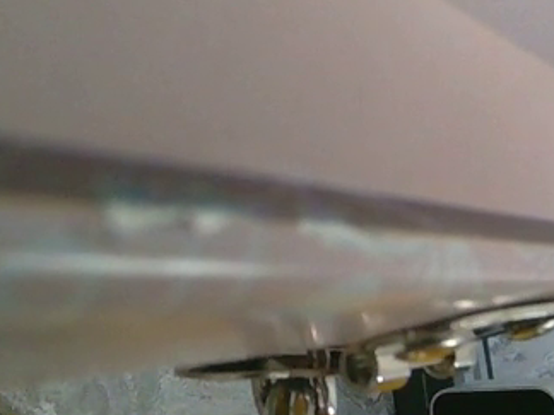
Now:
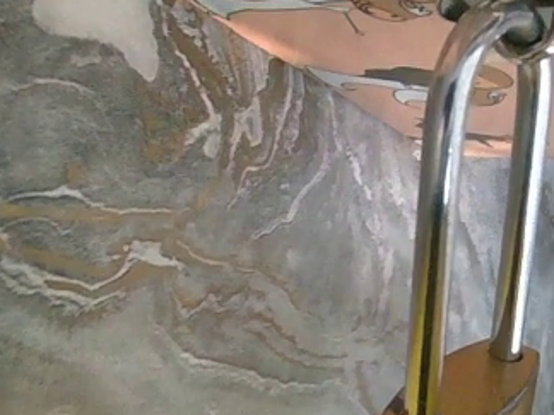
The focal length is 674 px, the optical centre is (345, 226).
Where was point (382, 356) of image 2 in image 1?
out of view
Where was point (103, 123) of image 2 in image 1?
out of view
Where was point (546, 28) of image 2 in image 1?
moved
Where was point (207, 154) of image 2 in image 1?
out of view
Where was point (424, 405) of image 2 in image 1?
moved
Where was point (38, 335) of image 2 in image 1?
out of view
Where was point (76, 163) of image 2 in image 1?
out of view
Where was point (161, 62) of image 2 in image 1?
out of view
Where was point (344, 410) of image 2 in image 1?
out of view
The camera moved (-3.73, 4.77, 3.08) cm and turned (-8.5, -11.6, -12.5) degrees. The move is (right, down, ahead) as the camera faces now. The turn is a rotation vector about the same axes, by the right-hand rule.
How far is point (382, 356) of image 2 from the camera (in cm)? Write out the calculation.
In image 1: out of view, so can't triangulate
Depth by eye ≈ 17.9 cm
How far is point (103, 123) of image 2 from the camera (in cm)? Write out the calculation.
In image 1: out of view, so can't triangulate
Depth by eye ≈ 9.3 cm
